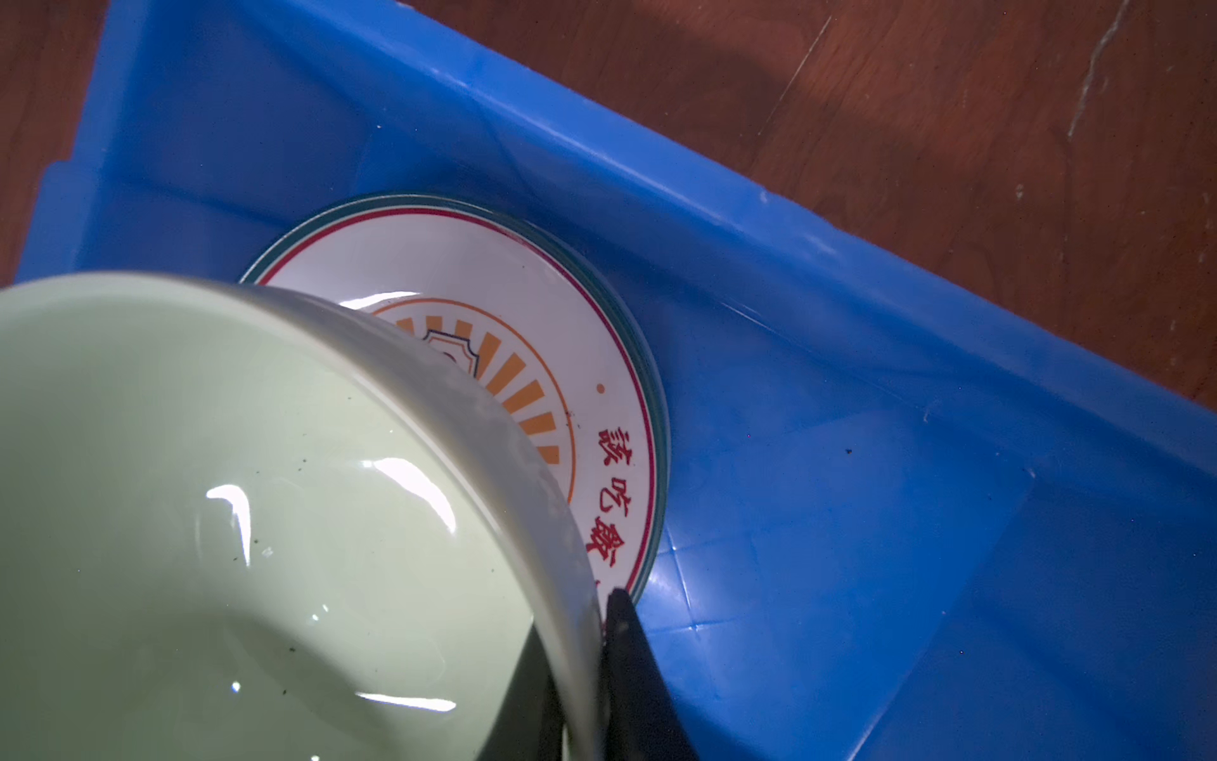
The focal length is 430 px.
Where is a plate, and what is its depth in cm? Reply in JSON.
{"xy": [433, 262], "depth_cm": 16.8}
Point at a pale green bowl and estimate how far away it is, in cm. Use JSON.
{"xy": [289, 540], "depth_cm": 12.1}
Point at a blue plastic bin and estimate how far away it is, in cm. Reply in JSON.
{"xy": [935, 572], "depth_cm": 18.9}
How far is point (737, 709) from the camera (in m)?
0.207
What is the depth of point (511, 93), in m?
0.107
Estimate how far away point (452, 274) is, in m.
0.170
